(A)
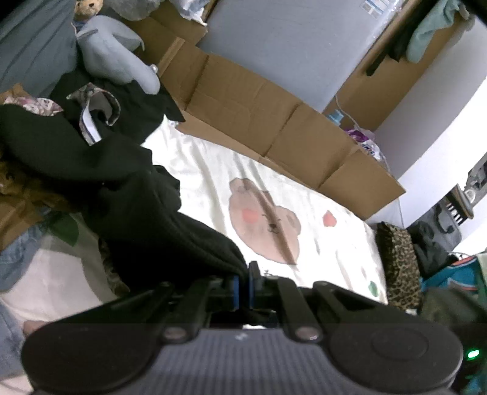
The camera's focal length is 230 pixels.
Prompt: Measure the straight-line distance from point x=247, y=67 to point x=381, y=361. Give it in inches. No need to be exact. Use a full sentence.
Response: A string stretched from point x=247, y=67 to point x=381, y=361 would measure 28 inches.

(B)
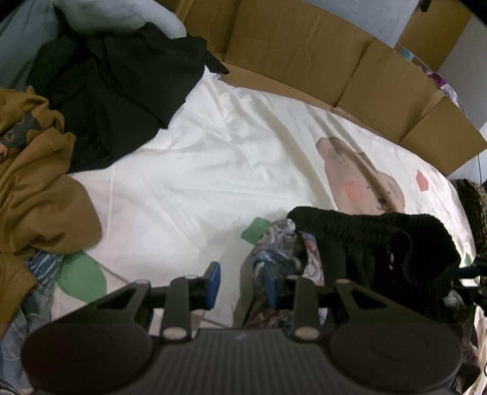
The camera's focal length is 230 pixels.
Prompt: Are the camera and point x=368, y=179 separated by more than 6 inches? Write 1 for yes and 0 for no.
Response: 1

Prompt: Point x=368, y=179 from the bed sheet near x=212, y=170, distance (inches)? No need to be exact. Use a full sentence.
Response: The distance from point x=368, y=179 to the bed sheet near x=212, y=170 is 10 inches.

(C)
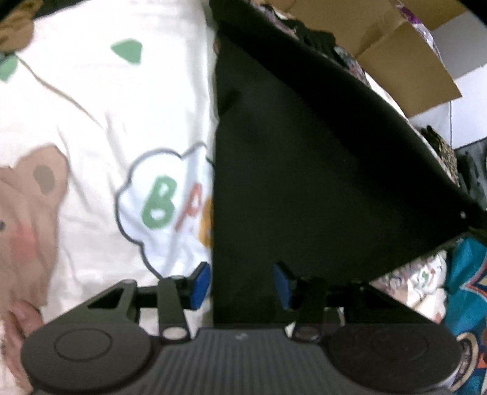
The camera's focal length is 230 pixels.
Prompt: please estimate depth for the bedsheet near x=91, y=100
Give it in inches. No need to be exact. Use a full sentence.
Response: The camera is separated from the bedsheet near x=91, y=100 by 7 inches.

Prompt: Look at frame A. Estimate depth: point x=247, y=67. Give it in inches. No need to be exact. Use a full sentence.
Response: The camera depth at point x=247, y=67 is 22 inches.

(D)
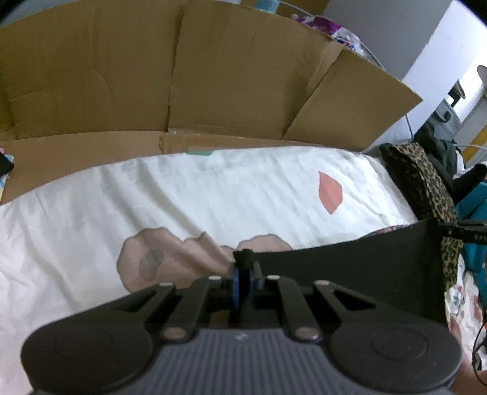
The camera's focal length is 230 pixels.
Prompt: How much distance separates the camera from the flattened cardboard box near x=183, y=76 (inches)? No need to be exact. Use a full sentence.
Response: From the lens, the flattened cardboard box near x=183, y=76 is about 9 inches away.

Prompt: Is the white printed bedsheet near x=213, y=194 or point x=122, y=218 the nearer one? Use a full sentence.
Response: Of the white printed bedsheet near x=213, y=194 and point x=122, y=218, the camera is closer to point x=122, y=218.

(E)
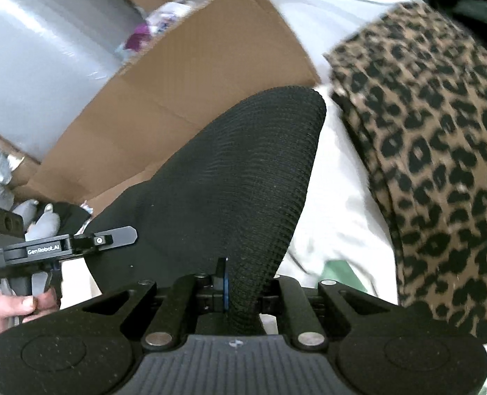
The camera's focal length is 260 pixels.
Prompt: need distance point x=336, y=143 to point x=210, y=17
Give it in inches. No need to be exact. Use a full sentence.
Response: The 3D distance between point x=336, y=143 and point x=210, y=17 comes to 9 inches.

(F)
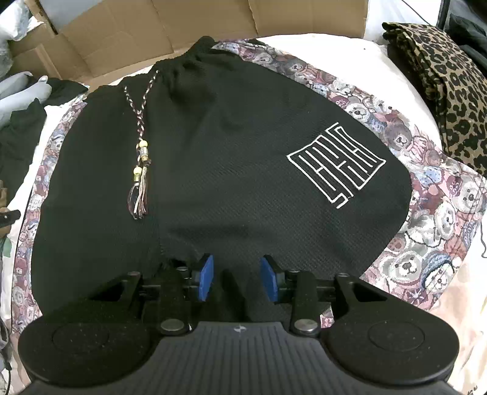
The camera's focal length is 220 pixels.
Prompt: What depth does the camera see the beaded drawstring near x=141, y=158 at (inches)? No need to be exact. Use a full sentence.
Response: The beaded drawstring near x=141, y=158 is at a depth of 10 inches.

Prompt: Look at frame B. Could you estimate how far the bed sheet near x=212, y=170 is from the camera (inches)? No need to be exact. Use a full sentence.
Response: The camera is separated from the bed sheet near x=212, y=170 by 10 inches.

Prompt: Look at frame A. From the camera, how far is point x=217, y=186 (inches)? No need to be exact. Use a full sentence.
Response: The camera is separated from point x=217, y=186 by 19 inches.

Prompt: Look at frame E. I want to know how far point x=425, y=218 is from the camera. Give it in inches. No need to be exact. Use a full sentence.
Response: Point x=425, y=218 sits 6 inches from the camera.

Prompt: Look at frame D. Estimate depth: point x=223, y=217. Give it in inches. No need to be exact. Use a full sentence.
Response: Point x=223, y=217 appears at a camera distance of 10 inches.

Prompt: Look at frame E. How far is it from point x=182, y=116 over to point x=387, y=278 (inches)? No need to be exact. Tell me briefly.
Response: Straight-line distance, point x=182, y=116 to point x=387, y=278: 16 inches.

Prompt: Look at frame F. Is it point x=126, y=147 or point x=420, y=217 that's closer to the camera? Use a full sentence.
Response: Of the two, point x=126, y=147 and point x=420, y=217, the one nearest the camera is point x=420, y=217.

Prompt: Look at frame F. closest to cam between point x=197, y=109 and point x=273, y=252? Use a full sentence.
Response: Point x=197, y=109 and point x=273, y=252 differ in depth, and the closer of them is point x=273, y=252.

